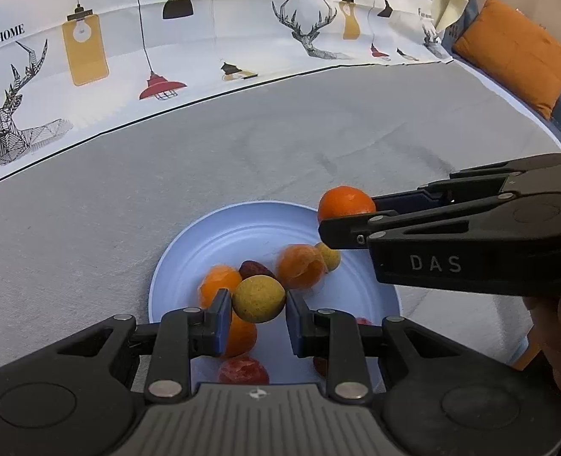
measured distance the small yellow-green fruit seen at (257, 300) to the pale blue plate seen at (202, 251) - 5 inches
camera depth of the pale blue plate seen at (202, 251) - 10 inches
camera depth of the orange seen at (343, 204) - 7 inches
